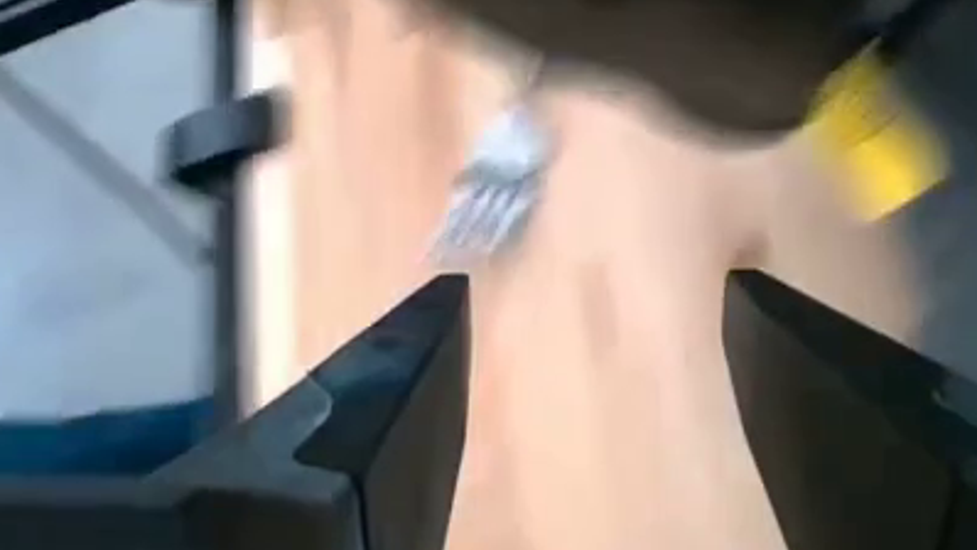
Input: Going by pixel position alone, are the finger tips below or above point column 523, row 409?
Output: above
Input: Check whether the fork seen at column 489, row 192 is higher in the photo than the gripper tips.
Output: yes
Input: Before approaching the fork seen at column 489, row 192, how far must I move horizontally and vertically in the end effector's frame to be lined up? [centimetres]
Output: left by 2.3, then down by 4.7
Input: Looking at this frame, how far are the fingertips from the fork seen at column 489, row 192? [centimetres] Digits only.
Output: 17.2
